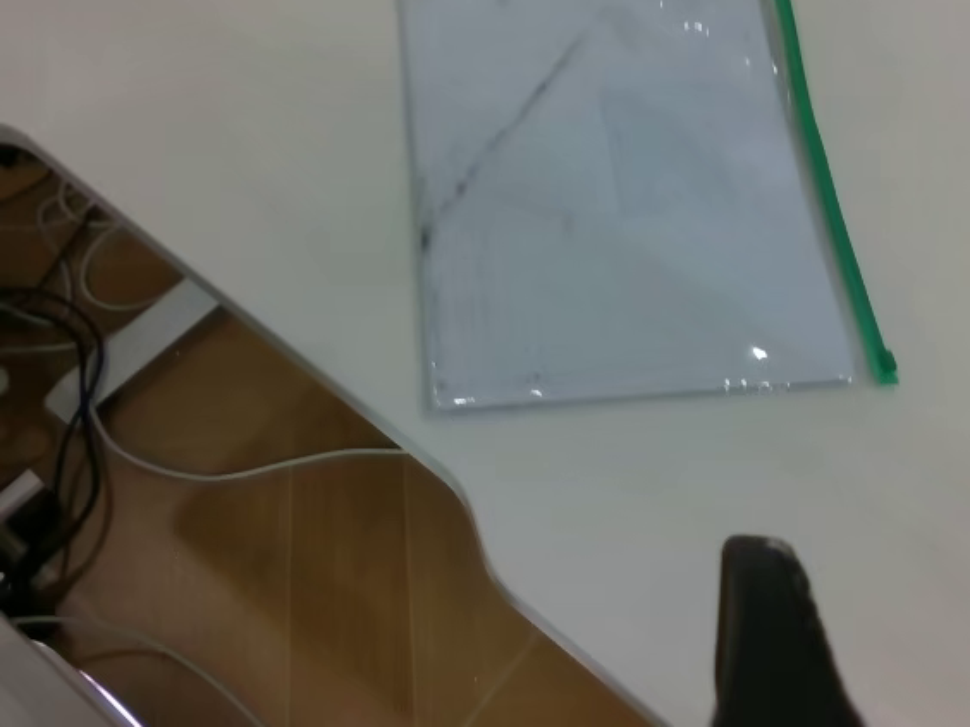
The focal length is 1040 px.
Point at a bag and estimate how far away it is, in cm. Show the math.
Position in the image: (637, 179)
Edges: (413, 185), (797, 152)
Size in the image = sqrt((797 - 413)**2 + (185 - 152)**2) = 385 px
Actual size ~ 21.9 cm
Distance = focal length * actual size / size in the image = 1040 * 21.9 / 385 = 59.2 cm
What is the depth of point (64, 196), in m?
1.620
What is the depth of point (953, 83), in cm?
63.5
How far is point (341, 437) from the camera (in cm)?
143.9
